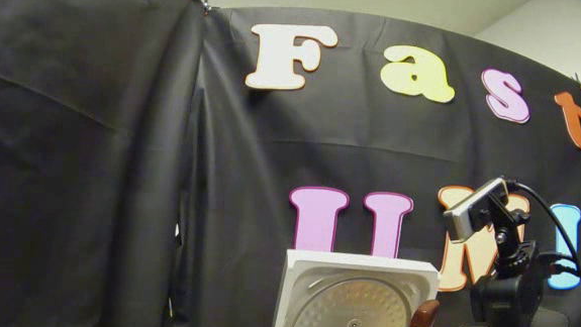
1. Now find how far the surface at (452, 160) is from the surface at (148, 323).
90.7 centimetres
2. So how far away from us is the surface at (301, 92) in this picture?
94.2 centimetres
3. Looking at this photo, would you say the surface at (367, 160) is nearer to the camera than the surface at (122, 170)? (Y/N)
N
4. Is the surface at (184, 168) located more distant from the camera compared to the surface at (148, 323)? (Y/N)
Y
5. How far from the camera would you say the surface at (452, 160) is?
84.4 centimetres
